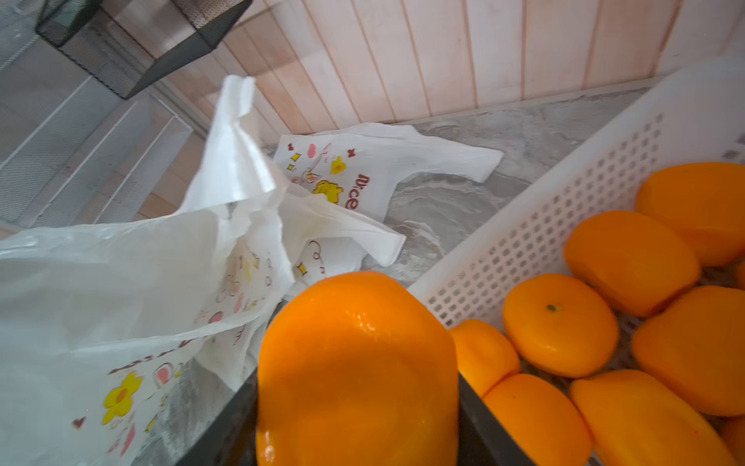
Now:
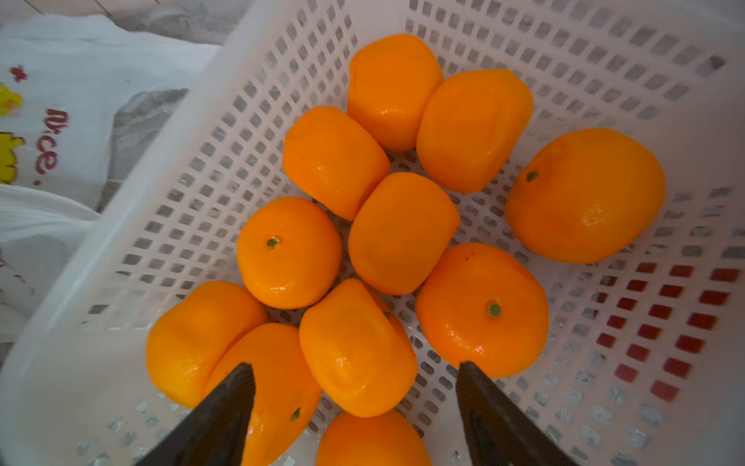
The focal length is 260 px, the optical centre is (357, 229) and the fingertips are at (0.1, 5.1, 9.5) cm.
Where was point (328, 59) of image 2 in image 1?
[626, 173]
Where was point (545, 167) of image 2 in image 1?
out of view
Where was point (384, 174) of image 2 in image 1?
[696, 282]
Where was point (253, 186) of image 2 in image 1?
[529, 258]
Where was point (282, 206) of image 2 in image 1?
[563, 280]
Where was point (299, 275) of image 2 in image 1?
[579, 345]
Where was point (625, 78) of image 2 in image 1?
out of view
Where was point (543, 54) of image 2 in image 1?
out of view
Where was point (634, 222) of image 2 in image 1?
out of view
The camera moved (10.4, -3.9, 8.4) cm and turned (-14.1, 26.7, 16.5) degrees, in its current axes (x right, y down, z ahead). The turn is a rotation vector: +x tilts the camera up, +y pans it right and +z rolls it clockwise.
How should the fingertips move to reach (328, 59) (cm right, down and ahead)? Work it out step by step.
In image 1: (626, 173)
Lens distortion: small
With the camera's turn undone = (626, 173) rotated by (14.1, -26.7, -16.5) degrees = (435, 79)
Disparity in x = 435 − 328 = 107 px
Pixels from centre = 435 − 357 = 78 px
Depth = (focal length × move right − pixels from centre × move ahead) ÷ disparity = (260 × 10.4 − 78 × 8.4) ÷ 107 = (2704 − 655.2) ÷ 107 = 2048.8 ÷ 107 = 19.1 cm
Right of the camera ≈ -2.1 cm
Down from the camera ≈ -11.6 cm
Offset = (right, down, depth) − fingertips = (-2.1, -11.6, 19.1) − (0.1, 5.1, 9.5) = (-2.2, -16.7, 9.6) cm
Between the fingers? no
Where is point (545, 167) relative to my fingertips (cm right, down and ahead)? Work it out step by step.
In image 1: out of view, so can't triangulate
Depth ≈ 15.4 cm
Right of the camera ≈ 11.2 cm
Down from the camera ≈ -3.4 cm
Offset = (right, down, depth) − fingertips = (11.2, -3.4, 15.4) − (0.1, 5.1, 9.5) = (11.1, -8.5, 5.9) cm
Between the fingers? no
